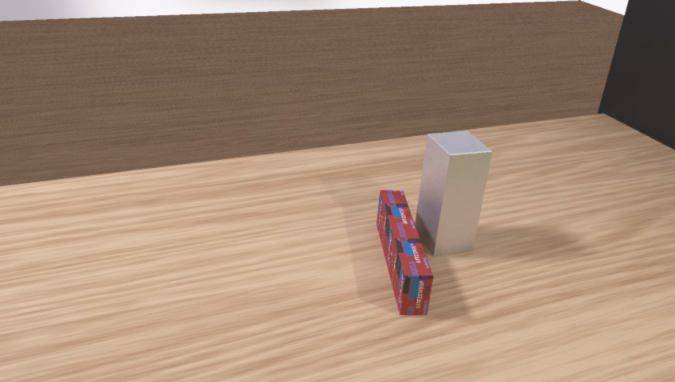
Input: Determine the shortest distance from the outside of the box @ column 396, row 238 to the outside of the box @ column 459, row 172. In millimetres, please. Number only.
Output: 14
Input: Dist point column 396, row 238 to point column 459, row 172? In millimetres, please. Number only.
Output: 89
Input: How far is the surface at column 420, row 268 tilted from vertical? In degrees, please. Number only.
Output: 90
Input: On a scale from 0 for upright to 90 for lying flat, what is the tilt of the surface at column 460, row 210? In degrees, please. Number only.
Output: 0
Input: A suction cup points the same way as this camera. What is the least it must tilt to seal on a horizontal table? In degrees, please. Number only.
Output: 61
